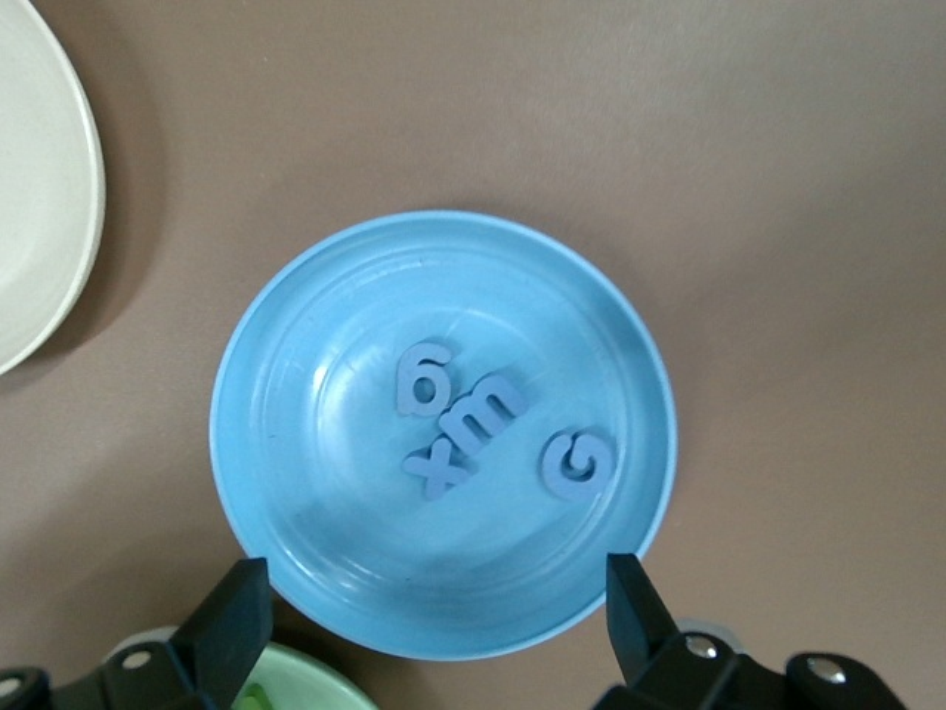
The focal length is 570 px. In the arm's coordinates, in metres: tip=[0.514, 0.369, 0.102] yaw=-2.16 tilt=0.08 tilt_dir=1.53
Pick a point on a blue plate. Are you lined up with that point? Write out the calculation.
Blue plate: pixel (438, 494)
Where the gripper would land: (464, 456)
Offset right in the picture: about -0.013 m
Offset up in the picture: about -0.020 m
Picture right, in the arm's axes = (cos(yaw), sin(yaw)) = (cos(-2.16), sin(-2.16)) = (-0.556, -0.831)
Picture up, in the arm's axes = (-sin(yaw), cos(yaw)) = (0.831, -0.556)
Move = offset right * picture right + offset up * picture up = -0.013 * (-0.556, -0.831) + (-0.020) * (0.831, -0.556) = (-0.009, 0.022) m
New position = tip + move = (0.514, 0.369) + (-0.009, 0.022) = (0.505, 0.391) m
Distance to move = sqrt((-0.009)^2 + 0.022^2) = 0.024 m
Lined up (within 0.02 m)? 0.024 >= 0.02, so no
